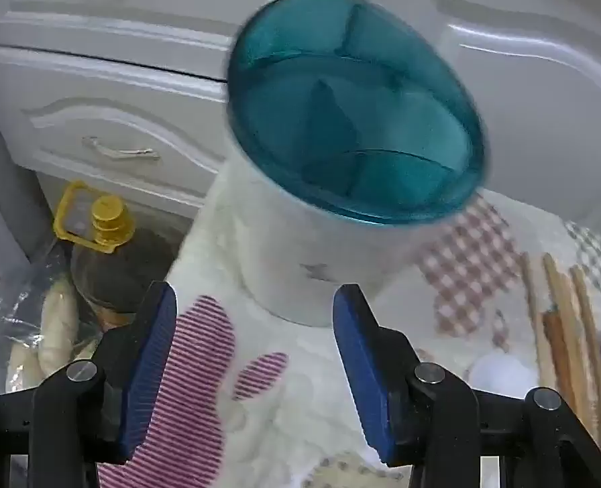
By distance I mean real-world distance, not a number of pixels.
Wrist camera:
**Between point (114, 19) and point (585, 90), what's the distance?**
About 475 mm.

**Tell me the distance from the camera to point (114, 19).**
About 330 mm.

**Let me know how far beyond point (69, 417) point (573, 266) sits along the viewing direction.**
About 237 mm.

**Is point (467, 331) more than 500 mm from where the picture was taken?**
Nope.

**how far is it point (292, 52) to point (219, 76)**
About 202 mm.

